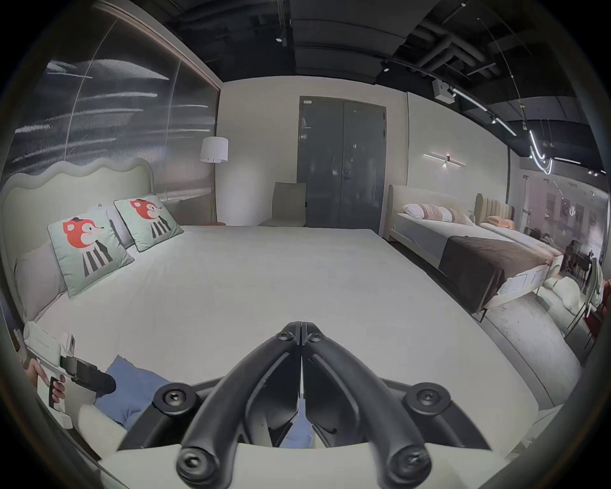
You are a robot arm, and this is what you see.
How far back from the lens is pixel (216, 126)? In m, please. Return JSON. Answer: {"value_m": 2.4}
What's the depth to pixel (243, 117)? In m, please. Return JSON. Answer: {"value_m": 2.3}
How far does the camera sit from pixel (284, 190)? In m, please. Return JSON. Answer: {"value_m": 2.0}
Depth reading at pixel (342, 188)? In m, please. Return JSON. Answer: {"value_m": 2.8}
Tell me how far into the scene pixel (229, 139) sits, measured from the camera. In m, please. Return JSON. Answer: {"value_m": 2.4}
What's the length of the vector from pixel (243, 117) to pixel (216, 126)? In m, please. Return JSON. Answer: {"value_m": 0.5}
